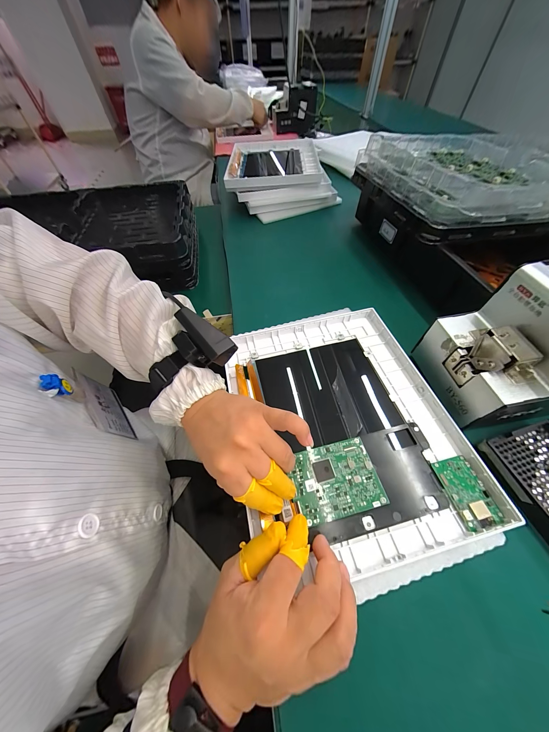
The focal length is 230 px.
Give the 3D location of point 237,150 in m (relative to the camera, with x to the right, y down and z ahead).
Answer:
(-0.139, -0.811, 0.868)

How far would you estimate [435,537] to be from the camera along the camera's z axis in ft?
0.728

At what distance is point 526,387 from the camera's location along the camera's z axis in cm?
23.3

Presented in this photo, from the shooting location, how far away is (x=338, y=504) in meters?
0.233

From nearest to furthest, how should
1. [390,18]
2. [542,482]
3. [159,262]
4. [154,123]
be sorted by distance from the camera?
[542,482]
[159,262]
[390,18]
[154,123]

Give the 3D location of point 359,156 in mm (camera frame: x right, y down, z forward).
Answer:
(189, -464, 511)

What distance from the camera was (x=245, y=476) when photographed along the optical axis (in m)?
0.189

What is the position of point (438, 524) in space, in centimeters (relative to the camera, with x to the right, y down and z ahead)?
(16.2, 15.6, 22.8)

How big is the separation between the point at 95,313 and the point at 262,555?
28.0 cm

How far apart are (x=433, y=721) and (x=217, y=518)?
37.3cm

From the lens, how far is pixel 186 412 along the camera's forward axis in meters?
0.229

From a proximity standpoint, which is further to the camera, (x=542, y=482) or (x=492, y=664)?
(x=542, y=482)

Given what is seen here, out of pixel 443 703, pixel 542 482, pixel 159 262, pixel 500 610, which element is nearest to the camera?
pixel 443 703

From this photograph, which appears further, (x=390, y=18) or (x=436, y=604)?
(x=390, y=18)

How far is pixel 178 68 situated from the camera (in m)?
0.990

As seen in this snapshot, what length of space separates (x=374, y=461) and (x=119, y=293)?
0.328 meters

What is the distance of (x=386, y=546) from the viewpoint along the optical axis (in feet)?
0.718

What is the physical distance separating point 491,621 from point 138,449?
395 mm

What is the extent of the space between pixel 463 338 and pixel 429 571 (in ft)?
0.800

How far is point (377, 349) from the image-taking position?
354 mm

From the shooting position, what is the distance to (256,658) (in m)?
0.154

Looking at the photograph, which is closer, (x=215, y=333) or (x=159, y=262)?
(x=215, y=333)

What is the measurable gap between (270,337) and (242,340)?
1.80 inches
